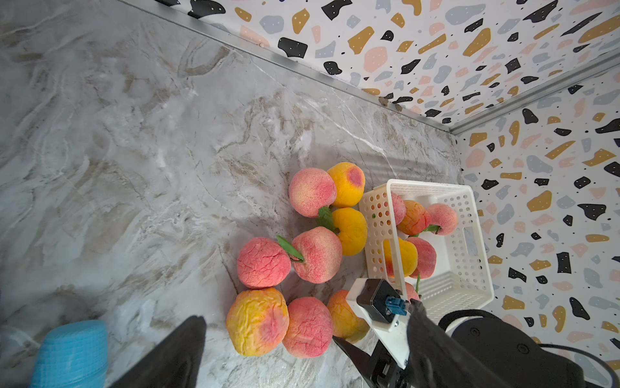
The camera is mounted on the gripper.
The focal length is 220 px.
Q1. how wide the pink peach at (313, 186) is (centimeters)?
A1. 6.7 centimeters

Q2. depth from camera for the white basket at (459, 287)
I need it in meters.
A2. 0.589 meters

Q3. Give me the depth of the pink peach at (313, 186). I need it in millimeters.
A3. 300 millimeters

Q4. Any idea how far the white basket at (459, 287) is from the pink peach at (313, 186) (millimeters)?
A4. 552 millimeters

